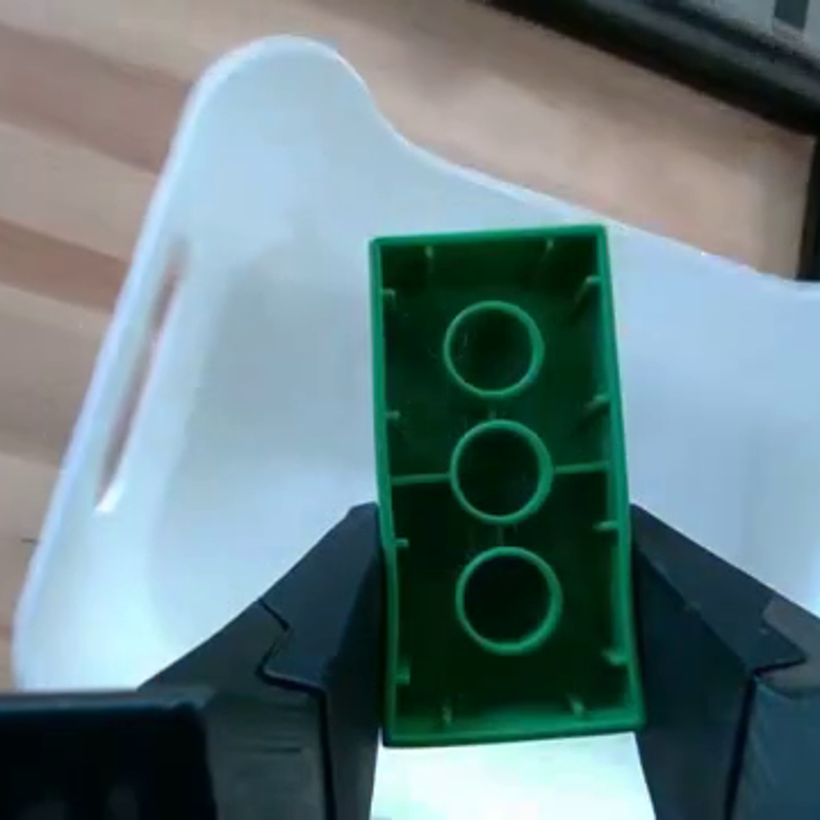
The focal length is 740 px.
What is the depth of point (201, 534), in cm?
20.5
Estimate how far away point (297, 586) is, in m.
0.08
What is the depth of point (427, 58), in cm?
24.7
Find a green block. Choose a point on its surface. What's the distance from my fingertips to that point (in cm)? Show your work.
Where the fingertips would meet: at (496, 537), depth ≈ 10.9 cm
Green block: at (497, 406), depth ≈ 9.7 cm
Ahead = object depth - fingertip depth = 9.7 - 10.9 = -1.2 cm
Right of the fingertips ≈ -0.1 cm
Down from the fingertips ≈ -1.9 cm
Distance = √(ahead² + right² + down²) = √((-1.2)² + (-0.1)² + (-1.9)²) = 2.2 cm
